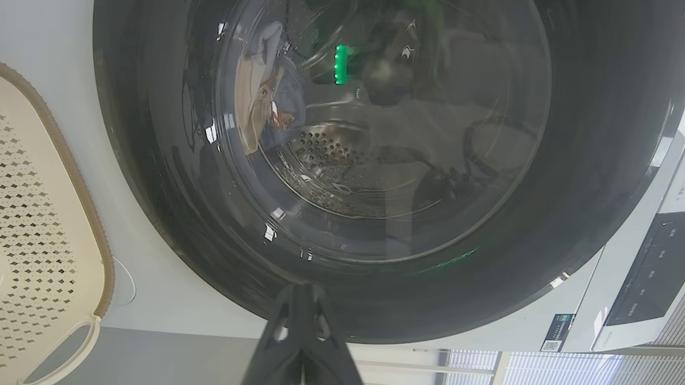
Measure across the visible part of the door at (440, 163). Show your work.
Actual size ≈ 44.3 cm
Edges: (118, 163), (649, 163)
Size in the image = 649 - 118 = 531 px
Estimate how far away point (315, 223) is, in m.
0.402
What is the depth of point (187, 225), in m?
0.355
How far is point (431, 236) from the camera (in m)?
0.356
